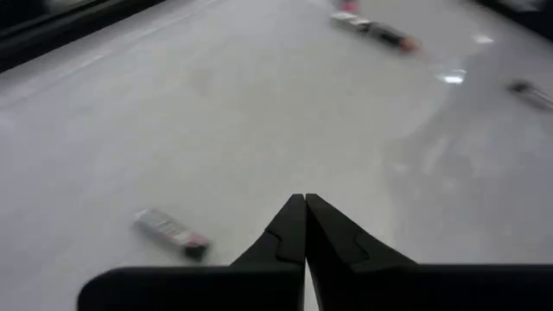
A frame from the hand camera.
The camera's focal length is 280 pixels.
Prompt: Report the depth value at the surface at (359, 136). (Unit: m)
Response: 0.249 m

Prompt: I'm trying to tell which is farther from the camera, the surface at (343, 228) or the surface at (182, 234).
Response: the surface at (182, 234)

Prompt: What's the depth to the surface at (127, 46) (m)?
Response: 0.254 m

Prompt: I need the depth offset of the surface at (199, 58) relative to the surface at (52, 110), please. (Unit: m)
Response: 0.052 m

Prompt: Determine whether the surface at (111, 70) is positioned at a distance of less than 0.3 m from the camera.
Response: yes

